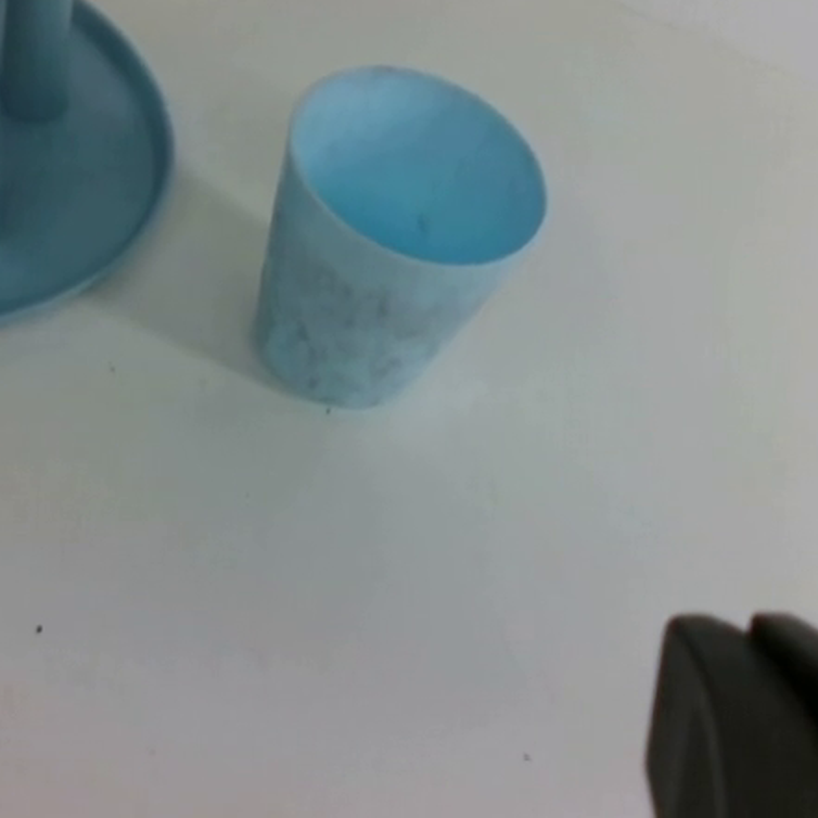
The estimated width of the light blue cup located at (x=410, y=201) is 7 cm.
The object referred to as the light blue cup located at (x=410, y=201) is roughly 10 cm long.
